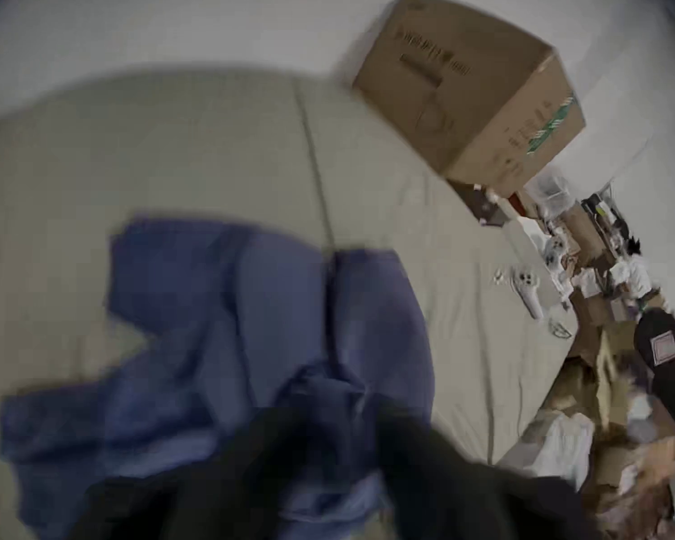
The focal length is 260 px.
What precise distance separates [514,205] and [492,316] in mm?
727

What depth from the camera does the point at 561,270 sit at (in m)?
0.535

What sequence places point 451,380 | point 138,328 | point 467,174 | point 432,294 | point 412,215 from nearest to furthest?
point 138,328, point 451,380, point 432,294, point 412,215, point 467,174

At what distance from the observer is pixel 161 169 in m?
0.254

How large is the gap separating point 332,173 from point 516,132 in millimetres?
565

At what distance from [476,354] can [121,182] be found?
0.519 m

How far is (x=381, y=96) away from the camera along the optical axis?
0.769 m

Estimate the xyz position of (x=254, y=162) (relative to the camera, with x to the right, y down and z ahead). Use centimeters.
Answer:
(-11.1, -14.8, 32.1)

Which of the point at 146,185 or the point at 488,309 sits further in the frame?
the point at 488,309

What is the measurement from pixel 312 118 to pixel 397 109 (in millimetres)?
433

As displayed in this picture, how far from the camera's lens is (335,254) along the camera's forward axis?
0.290 meters

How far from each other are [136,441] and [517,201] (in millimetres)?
1237

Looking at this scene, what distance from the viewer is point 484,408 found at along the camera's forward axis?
0.282m

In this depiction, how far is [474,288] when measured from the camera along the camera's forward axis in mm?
396

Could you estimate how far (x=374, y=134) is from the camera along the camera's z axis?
20.69 inches

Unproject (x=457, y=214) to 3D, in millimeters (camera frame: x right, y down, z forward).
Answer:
(255, -122, 504)

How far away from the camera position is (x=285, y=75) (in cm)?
54.6

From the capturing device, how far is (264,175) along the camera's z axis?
31.5 centimetres

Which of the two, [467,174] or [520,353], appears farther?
[467,174]

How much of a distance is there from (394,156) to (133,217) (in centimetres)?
48.0

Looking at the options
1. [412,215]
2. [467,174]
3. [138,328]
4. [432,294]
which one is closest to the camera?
[138,328]

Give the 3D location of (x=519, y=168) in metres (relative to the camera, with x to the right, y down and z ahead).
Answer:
(0.620, -0.363, 0.699)
